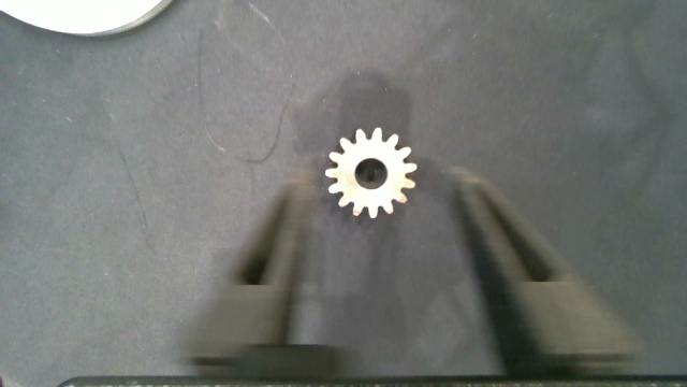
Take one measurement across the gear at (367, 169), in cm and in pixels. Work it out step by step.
Actual size ≈ 4.0 cm
Edges: (342, 138), (393, 199)
Size in pixels = √((393 - 342)² + (199 - 138)²) = 80 px
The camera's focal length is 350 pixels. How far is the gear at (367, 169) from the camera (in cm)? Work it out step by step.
Depth = focal length · actual size / size in pixels = 350 · 4.0 / 80 = 17.5 cm
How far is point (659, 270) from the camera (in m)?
0.19
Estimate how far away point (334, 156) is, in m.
0.17
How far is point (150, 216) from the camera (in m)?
0.20
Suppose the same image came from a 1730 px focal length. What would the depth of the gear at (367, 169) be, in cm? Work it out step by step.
Depth = focal length · actual size / size in pixels = 1730 · 4.0 / 80 = 86.5 cm
